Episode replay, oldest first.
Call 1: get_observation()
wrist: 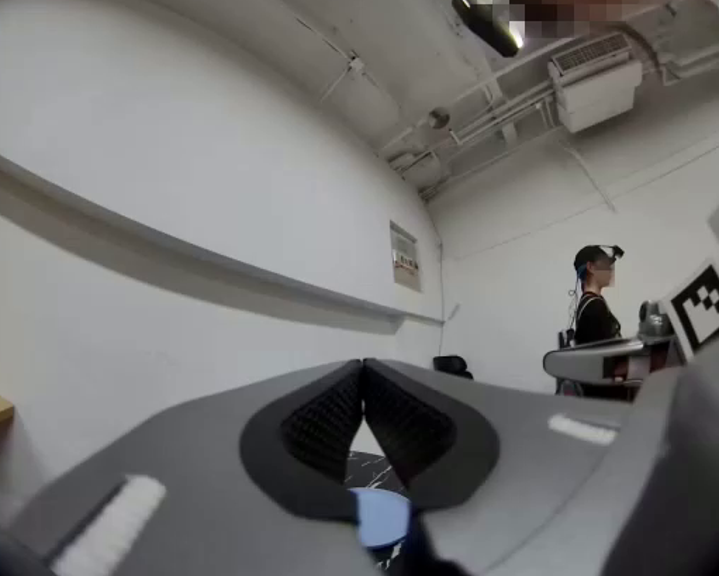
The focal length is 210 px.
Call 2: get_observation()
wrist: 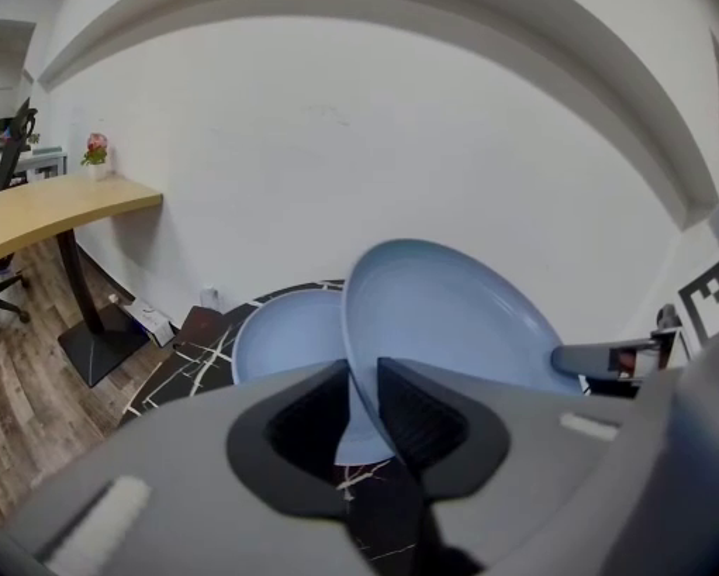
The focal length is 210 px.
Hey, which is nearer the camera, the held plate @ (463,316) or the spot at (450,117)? The held plate @ (463,316)
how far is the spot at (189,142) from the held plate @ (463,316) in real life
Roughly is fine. Around 3 feet
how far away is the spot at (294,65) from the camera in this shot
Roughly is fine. Around 1 foot
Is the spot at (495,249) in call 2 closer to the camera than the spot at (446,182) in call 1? Yes
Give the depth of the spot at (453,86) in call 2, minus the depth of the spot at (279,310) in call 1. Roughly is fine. -2 feet
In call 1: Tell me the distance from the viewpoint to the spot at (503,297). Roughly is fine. Around 6 feet
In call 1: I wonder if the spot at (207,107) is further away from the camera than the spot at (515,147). No
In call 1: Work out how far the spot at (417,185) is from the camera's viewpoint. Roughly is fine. Around 8 feet
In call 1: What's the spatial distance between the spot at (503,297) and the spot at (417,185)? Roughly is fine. Around 5 feet
